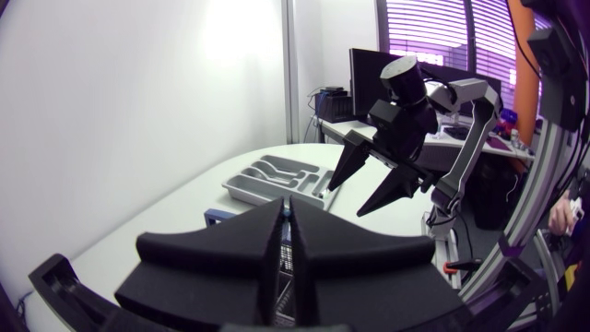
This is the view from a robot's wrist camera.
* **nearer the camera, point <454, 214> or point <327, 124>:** Point <454, 214>
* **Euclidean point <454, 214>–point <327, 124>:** 1.214 metres
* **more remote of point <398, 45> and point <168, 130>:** Point <398, 45>
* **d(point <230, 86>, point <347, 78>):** 1.545 metres
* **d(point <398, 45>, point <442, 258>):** 2.359 metres
